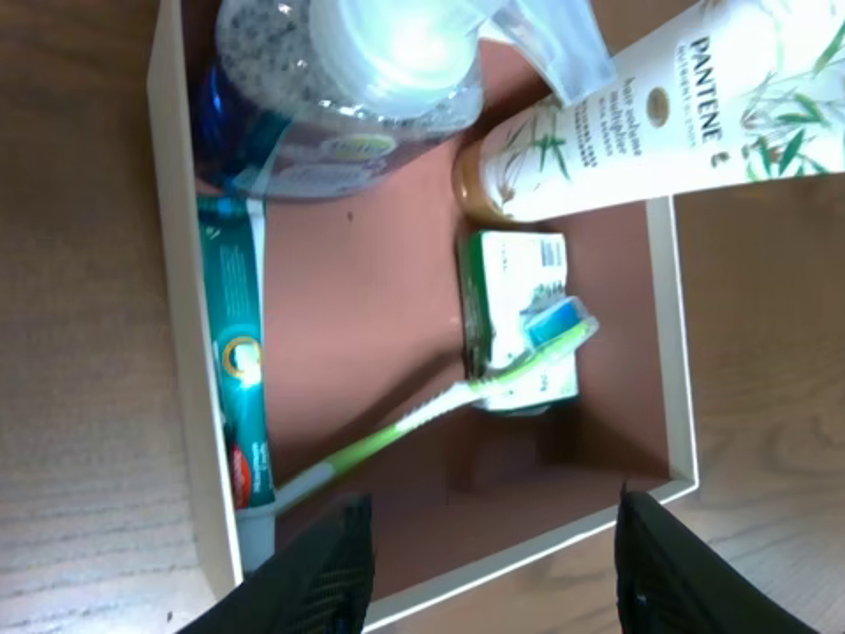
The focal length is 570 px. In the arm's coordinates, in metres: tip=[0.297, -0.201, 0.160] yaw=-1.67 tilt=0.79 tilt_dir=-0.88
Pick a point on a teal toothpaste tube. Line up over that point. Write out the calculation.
Teal toothpaste tube: pixel (235, 353)
Where the gripper would land: (259, 432)
Gap right in the picture ~ -0.008 m
Gap up in the picture ~ 0.028 m
Picture right, in the arm's axes = (cos(yaw), sin(yaw)) = (cos(-1.67), sin(-1.67)) = (-0.099, -0.995)
Picture up, in the arm's axes = (-sin(yaw), cos(yaw)) = (0.995, -0.099)
Move = gap right * picture right + gap up * picture up = -0.008 * (-0.099, -0.995) + 0.028 * (0.995, -0.099) = (0.029, 0.005) m
Target = tip + move = (0.297, -0.201) + (0.029, 0.005) = (0.326, -0.196) m
Length of the move = sqrt(0.029**2 + 0.005**2) = 0.029 m
Already lined up (within 0.02 m)? 0.029 >= 0.02, so no
